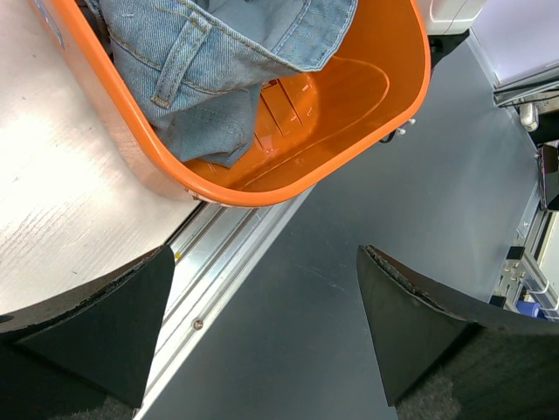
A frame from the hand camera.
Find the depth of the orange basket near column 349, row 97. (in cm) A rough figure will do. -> 38
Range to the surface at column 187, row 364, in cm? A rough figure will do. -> 35
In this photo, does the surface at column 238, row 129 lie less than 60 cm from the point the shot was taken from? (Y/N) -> Y
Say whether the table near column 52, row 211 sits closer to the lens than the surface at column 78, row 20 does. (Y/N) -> N
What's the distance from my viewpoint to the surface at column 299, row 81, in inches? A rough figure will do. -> 16
